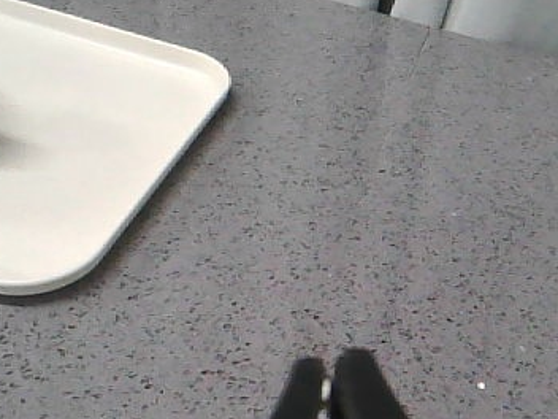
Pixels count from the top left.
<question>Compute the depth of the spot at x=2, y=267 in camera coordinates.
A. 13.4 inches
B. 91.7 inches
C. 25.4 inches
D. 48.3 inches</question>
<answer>A</answer>
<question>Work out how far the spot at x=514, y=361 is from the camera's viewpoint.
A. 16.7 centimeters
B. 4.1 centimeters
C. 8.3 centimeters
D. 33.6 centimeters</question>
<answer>D</answer>
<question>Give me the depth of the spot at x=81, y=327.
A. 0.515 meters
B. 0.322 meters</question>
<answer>B</answer>
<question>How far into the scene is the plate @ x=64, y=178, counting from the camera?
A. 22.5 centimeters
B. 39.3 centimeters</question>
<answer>B</answer>
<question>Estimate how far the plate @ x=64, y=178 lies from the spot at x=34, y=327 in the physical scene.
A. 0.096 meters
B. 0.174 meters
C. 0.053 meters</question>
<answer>A</answer>
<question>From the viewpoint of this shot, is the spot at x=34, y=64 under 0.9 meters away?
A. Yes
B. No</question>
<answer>A</answer>
